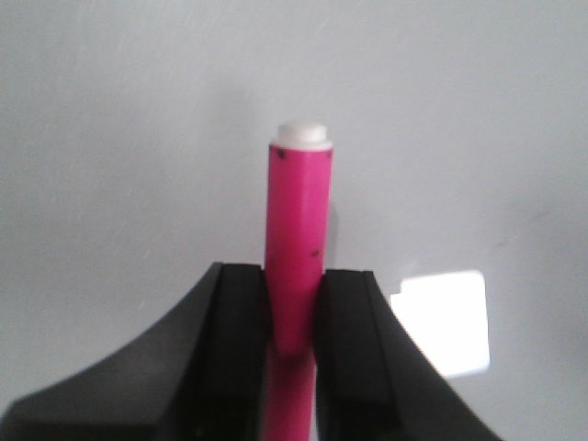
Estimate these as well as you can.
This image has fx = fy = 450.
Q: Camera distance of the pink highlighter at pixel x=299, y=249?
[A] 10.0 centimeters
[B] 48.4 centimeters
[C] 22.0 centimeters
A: [A] 10.0 centimeters
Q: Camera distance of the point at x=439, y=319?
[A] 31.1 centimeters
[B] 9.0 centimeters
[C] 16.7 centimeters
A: [C] 16.7 centimeters
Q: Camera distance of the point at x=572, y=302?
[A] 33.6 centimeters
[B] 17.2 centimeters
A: [B] 17.2 centimeters
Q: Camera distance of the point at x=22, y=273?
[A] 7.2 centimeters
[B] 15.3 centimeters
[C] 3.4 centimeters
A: [B] 15.3 centimeters
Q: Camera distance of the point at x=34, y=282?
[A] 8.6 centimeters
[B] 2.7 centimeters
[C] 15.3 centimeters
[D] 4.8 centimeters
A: [C] 15.3 centimeters
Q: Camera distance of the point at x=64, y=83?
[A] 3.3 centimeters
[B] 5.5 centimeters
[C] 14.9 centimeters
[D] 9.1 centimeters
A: [C] 14.9 centimeters
